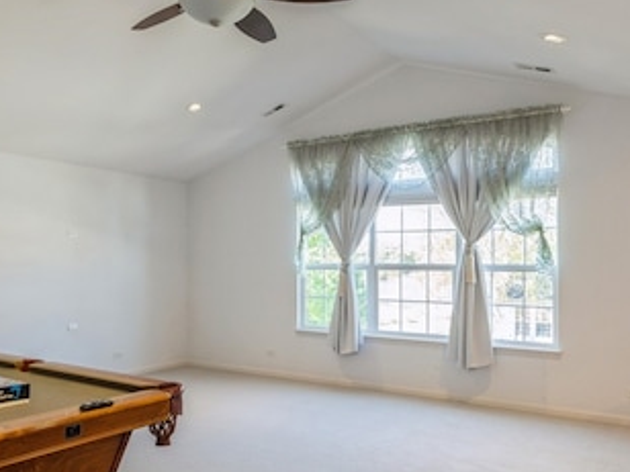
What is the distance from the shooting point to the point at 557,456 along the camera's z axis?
15.3ft

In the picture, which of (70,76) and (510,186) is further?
(510,186)

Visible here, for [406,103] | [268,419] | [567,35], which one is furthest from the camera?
[406,103]

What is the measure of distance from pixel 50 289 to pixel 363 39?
3762 mm

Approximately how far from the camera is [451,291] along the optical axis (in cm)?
637

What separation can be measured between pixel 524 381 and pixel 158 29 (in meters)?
4.18

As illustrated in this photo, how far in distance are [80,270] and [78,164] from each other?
3.58ft

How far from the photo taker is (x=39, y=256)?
20.2 ft

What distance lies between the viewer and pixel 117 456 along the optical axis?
258cm

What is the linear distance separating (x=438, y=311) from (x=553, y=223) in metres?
1.32

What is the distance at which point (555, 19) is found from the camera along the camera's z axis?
12.7 feet

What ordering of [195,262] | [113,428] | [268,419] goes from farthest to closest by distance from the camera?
[195,262] > [268,419] > [113,428]

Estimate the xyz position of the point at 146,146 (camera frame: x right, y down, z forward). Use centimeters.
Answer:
(-170, -91, 648)

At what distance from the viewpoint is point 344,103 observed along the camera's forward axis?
6851mm

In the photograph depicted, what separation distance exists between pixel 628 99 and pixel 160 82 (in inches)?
148

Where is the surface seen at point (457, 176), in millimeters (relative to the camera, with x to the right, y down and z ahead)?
(1264, -545, 6173)

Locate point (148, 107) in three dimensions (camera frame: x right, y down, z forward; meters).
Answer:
(-1.46, -1.12, 5.61)

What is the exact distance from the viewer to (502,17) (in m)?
4.06

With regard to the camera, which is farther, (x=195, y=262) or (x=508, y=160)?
(x=195, y=262)

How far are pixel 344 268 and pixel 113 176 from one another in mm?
2662

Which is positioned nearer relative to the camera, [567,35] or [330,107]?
[567,35]

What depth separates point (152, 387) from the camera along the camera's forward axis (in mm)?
2715

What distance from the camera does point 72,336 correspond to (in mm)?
6468
